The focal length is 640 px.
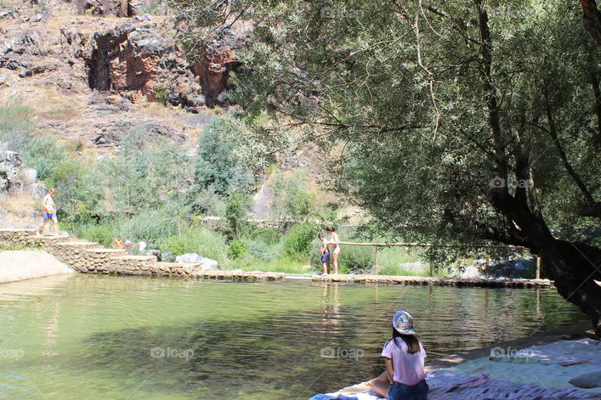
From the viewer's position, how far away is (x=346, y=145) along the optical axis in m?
10.0

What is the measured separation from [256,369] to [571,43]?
607 centimetres

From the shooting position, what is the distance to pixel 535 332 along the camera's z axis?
432 inches

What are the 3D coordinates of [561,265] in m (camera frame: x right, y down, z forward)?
(3.76, 0.94, 9.02)

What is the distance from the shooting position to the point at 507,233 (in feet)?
31.6

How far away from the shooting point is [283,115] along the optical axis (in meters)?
9.47

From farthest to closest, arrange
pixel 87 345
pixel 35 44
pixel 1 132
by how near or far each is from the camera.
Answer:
1. pixel 35 44
2. pixel 1 132
3. pixel 87 345

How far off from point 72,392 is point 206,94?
42.2 metres

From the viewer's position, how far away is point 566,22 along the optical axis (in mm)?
8271

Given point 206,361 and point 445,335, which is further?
point 445,335

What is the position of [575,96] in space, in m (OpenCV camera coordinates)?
(3.77, -1.42, 8.59)

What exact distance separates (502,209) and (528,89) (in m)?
1.68

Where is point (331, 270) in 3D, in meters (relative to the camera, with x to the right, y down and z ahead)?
(1.00, 2.24, 20.14)

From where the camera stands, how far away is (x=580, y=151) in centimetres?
957

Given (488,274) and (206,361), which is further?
(488,274)

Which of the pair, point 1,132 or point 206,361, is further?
point 1,132

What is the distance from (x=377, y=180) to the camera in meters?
9.39

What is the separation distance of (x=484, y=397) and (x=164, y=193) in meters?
25.8

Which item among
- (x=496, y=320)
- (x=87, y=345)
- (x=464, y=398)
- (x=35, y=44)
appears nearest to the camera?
(x=464, y=398)

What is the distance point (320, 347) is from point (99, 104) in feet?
148

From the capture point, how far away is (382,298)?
15428mm

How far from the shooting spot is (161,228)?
24003mm

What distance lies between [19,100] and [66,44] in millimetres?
8084
